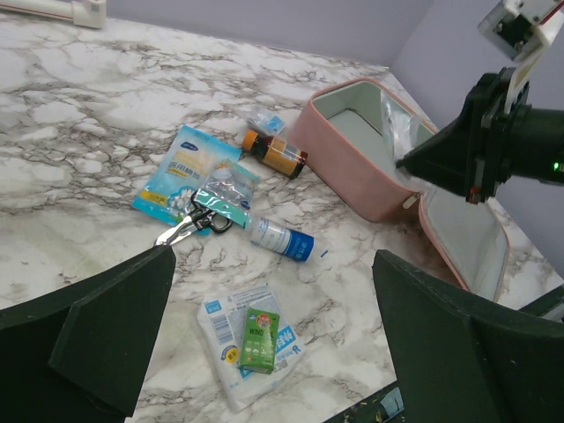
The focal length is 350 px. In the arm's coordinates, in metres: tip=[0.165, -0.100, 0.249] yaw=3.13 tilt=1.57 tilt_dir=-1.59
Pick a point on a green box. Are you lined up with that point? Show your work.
Green box: at (261, 323)
Going straight down, the gripper lands at: (179, 388)
Offset right in the image: about 0.066 m
Offset up in the image: about 0.061 m
Image right, in the arm's axes = (cos(yaw), sin(yaw)) = (cos(3.13), sin(3.13)) = (-1.000, 0.012)
Image up, in the arm's axes = (-sin(yaw), cos(yaw)) = (-0.012, -1.000)
Move = offset right * image right + offset up * image up = 0.066 * (-1.000, 0.012) + 0.061 * (-0.012, -1.000) = (-0.067, -0.060) m
Target = tip + move = (0.165, -0.100) + (-0.067, -0.060) = (0.098, -0.160) m
Length of the move = sqrt((-0.067)^2 + (-0.060)^2) = 0.090 m
Lined up (within 0.02 m)? 0.090 >= 0.02, so no
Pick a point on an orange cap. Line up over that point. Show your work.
Orange cap: at (249, 140)
Going straight down, the gripper lands at: (179, 388)
Offset right in the image: about 0.035 m
Offset up in the image: about 0.337 m
Image right, in the arm's axes = (cos(yaw), sin(yaw)) = (cos(3.13), sin(3.13)) = (-1.000, 0.012)
Image up, in the arm's axes = (-sin(yaw), cos(yaw)) = (-0.012, -1.000)
Move = offset right * image right + offset up * image up = 0.035 * (-1.000, 0.012) + 0.337 * (-0.012, -1.000) = (-0.039, -0.337) m
Target = tip + move = (0.165, -0.100) + (-0.039, -0.337) = (0.126, -0.437) m
Length of the move = sqrt((-0.039)^2 + (-0.337)^2) = 0.339 m
Lined up before moving (within 0.02 m)? 0.339 >= 0.02, so no
